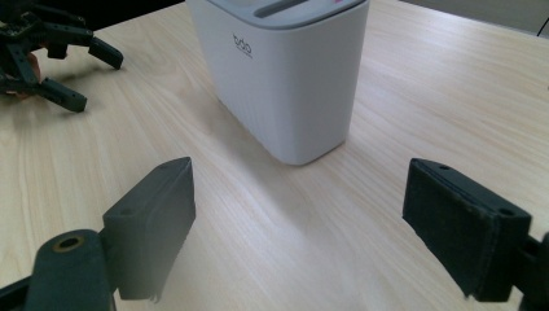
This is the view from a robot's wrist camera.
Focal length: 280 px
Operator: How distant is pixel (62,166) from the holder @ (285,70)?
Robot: Around 226mm
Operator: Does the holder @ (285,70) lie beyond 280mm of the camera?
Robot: No
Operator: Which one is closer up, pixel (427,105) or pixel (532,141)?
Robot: Pixel (532,141)
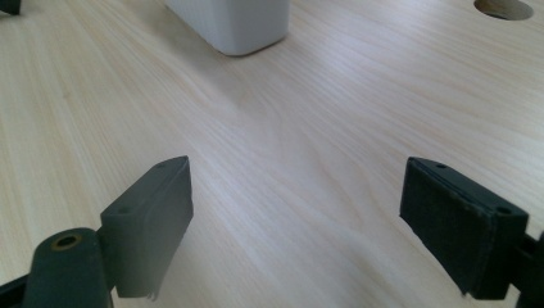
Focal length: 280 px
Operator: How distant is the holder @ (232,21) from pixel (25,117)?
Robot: Around 160mm
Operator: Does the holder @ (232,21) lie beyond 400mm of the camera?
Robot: No
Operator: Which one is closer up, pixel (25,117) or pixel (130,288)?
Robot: Pixel (130,288)
